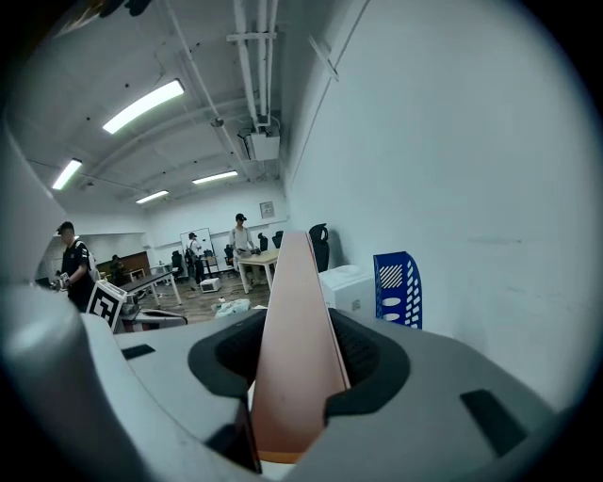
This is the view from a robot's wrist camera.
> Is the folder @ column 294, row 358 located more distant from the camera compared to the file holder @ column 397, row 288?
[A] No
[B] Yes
A
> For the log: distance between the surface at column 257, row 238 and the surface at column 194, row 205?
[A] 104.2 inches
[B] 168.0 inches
A
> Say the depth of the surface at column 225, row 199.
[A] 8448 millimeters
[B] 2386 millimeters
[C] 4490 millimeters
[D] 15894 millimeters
C
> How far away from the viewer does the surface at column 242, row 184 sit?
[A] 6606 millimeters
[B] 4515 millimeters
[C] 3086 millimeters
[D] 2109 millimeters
B
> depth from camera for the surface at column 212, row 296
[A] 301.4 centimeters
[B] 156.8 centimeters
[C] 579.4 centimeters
A
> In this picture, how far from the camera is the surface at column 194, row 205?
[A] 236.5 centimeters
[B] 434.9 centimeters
B
